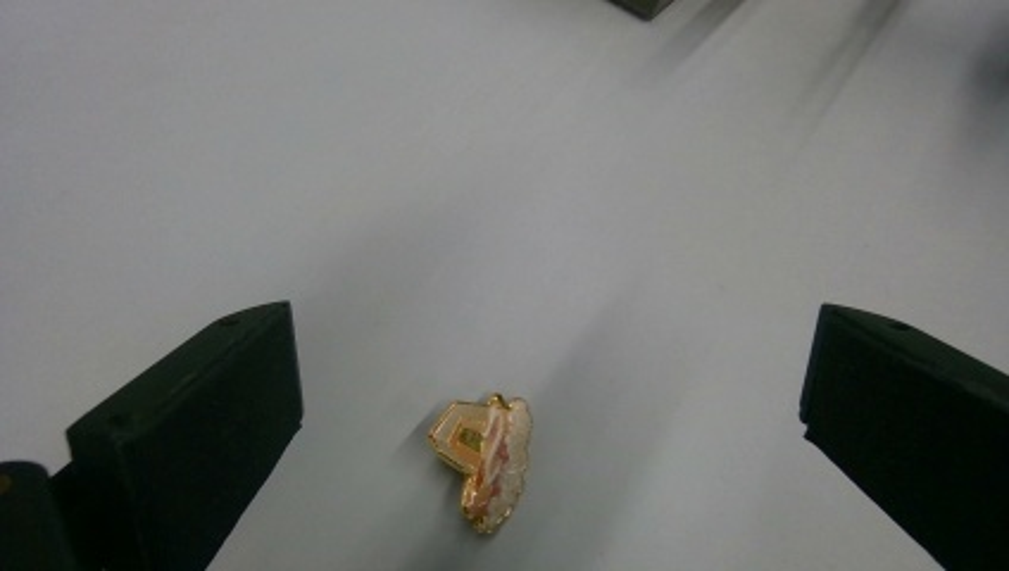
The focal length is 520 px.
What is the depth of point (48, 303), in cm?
16.5
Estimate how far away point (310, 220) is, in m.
0.19
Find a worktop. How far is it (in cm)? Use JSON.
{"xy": [477, 179], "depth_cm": 20.8}
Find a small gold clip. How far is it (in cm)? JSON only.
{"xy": [484, 462], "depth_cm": 15.0}
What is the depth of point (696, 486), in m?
0.16
